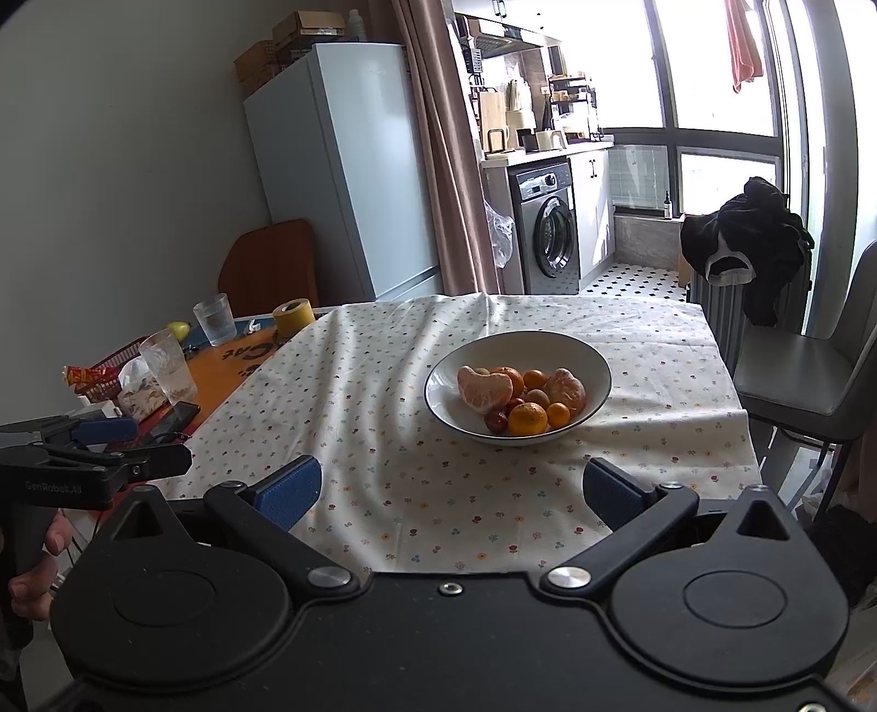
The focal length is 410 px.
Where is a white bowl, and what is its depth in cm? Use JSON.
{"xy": [546, 352], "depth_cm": 50.6}
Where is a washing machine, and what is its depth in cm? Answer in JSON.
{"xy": [543, 204], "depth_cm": 191.6}
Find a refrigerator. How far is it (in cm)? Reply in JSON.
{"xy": [333, 124], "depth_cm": 102.9}
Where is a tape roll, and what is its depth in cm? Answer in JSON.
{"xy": [294, 315], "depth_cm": 75.8}
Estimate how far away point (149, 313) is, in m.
1.16
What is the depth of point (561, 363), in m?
0.49
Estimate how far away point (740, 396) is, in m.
0.84
